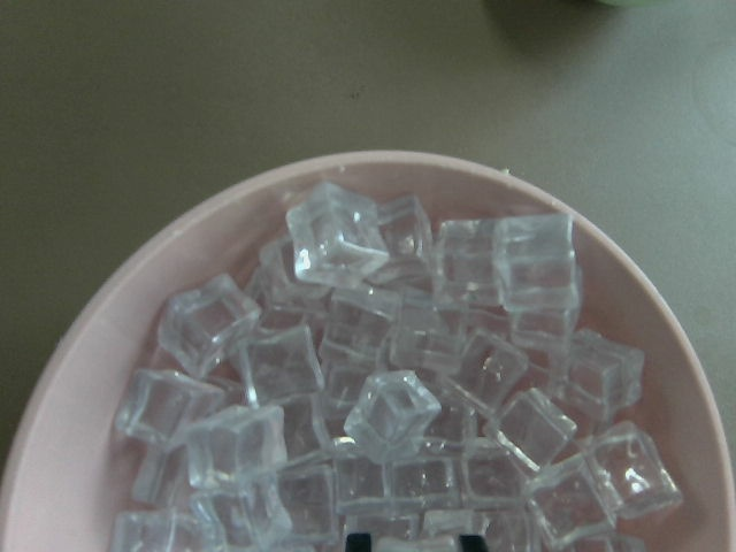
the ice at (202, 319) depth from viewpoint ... 181mm
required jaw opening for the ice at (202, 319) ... 31mm
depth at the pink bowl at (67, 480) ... 152mm
